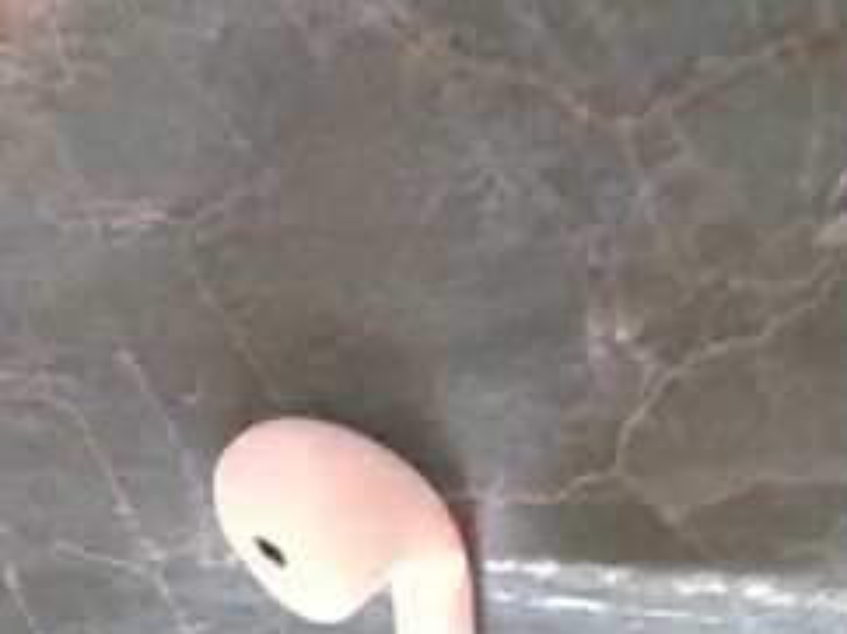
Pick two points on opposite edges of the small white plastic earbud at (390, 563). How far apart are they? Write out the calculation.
True size ~ 1.3 cm
Endpoints: (323, 623), (450, 512)
Size in pixels = sqrt((450 - 323)**2 + (623 - 512)**2) = 169 px
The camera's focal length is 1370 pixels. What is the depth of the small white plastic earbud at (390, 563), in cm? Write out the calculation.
Distance = focal length * true size / size in pixels = 1370 * 1.3 / 169 = 10.5 cm
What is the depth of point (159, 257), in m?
0.105
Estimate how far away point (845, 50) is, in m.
0.085
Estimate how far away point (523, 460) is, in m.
0.105
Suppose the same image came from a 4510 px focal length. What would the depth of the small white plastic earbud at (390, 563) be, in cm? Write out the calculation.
Distance = focal length * true size / size in pixels = 4510 * 1.3 / 169 = 34.7 cm
